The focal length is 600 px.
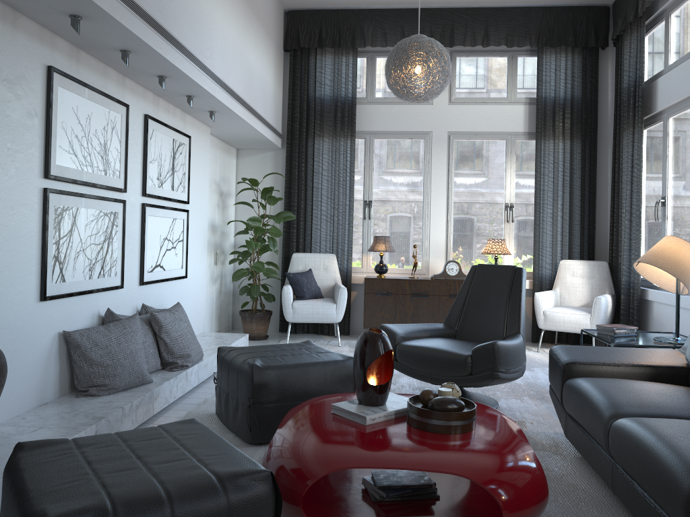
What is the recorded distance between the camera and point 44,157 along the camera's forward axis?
9.01 ft

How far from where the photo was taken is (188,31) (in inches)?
136

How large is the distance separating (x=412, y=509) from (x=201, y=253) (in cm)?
327

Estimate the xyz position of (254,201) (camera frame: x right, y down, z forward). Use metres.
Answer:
(-0.88, -0.32, 5.80)

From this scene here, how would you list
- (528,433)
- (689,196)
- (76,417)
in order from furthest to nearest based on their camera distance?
(689,196) > (528,433) > (76,417)

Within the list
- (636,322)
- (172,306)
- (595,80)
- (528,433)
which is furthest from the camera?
(595,80)

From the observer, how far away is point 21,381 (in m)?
2.62

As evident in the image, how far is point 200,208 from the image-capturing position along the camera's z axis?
488 cm

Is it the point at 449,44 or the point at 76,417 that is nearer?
the point at 76,417

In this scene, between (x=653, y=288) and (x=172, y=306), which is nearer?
(x=172, y=306)

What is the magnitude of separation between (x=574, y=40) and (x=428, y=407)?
16.1 ft

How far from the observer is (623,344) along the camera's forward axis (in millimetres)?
3299

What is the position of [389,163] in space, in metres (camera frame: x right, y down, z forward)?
(0.46, -0.73, 6.12)

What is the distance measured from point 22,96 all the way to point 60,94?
0.88 feet

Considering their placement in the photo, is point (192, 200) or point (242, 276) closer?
point (192, 200)

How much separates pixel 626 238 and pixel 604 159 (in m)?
1.08

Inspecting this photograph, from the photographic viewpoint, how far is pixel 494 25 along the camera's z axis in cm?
586

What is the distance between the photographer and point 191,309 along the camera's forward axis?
4716 millimetres

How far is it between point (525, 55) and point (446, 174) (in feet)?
4.65

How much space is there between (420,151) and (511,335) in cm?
295

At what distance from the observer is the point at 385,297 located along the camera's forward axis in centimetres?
559

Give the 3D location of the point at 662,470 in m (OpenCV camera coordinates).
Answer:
(0.91, 0.68, 1.72)

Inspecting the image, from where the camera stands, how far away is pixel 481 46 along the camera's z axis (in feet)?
19.8
